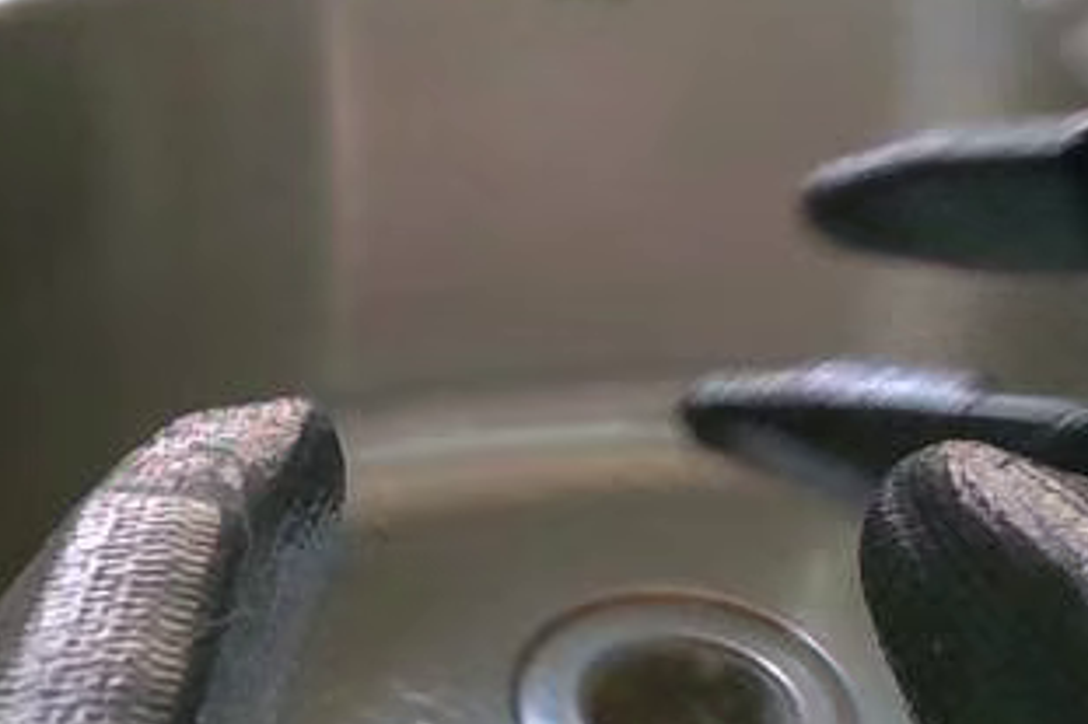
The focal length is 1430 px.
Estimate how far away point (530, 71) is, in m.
0.48
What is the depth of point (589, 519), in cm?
51.1
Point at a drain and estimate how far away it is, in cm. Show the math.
Location: (659, 694)
Endpoints: (519, 715), (851, 715)
Apparent size = 851 - 519 = 332 px
True size ≈ 10.3 cm
Depth = focal length × true size / apparent size = 1430 × 10.3 / 332 = 44.4 cm
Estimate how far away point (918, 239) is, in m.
0.26
